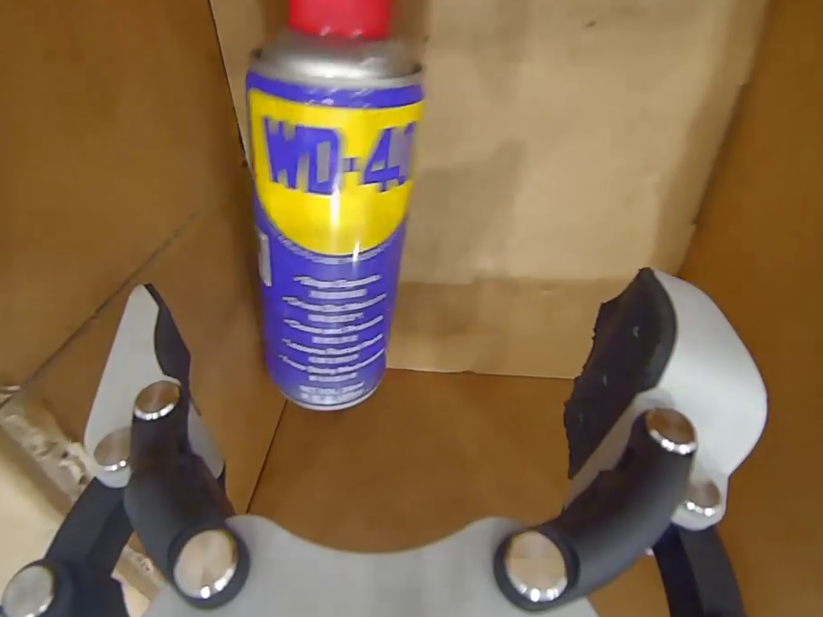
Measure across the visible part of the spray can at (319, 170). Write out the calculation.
Real size ~ 5.5 cm
Opposite edges: (252, 170), (411, 170)
Size in pixels = 411 - 252 = 159 px
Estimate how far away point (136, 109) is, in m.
0.134
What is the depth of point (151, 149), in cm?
14.2
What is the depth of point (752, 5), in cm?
15.1
